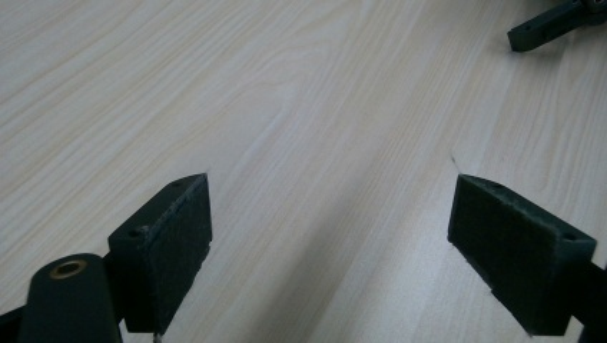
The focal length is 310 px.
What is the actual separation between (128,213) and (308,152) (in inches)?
4.06

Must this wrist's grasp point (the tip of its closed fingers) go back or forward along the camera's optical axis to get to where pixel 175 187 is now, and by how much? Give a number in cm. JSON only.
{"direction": "back", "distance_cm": 2.8}

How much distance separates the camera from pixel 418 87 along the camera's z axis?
0.21 metres

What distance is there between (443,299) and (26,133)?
9.70 inches

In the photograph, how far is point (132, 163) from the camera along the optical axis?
0.17 metres

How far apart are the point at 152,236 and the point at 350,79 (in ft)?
0.58

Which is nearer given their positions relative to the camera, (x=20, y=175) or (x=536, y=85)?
(x=20, y=175)

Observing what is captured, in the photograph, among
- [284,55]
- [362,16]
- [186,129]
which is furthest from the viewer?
[362,16]

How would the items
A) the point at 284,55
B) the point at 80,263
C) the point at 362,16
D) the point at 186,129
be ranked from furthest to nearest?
the point at 362,16
the point at 284,55
the point at 186,129
the point at 80,263

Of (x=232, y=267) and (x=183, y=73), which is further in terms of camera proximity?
(x=183, y=73)

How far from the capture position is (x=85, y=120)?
7.24 inches

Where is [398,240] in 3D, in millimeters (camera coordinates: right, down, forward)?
(51, 37, 166)

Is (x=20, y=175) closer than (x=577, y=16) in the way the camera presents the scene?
Yes

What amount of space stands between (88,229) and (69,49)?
0.13 m

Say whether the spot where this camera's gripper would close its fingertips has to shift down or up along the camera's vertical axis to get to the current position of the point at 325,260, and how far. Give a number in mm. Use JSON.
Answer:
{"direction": "down", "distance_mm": 38}

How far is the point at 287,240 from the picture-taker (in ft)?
0.53

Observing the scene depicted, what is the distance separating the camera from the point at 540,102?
0.22 metres

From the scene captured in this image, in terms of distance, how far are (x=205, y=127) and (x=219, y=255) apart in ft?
0.25

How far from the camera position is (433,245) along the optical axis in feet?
0.55

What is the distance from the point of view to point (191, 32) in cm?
22.1

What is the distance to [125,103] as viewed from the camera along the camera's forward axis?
0.627 ft

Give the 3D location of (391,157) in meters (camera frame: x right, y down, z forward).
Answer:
(0.053, -0.008, 0.188)

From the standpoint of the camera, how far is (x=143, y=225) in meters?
0.07

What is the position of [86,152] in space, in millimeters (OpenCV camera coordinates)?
(-123, -11, 175)

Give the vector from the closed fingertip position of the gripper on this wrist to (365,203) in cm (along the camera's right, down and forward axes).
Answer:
(2.5, 1.0, 6.0)

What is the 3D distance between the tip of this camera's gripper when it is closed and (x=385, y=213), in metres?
0.07

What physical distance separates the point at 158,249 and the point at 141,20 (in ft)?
0.71
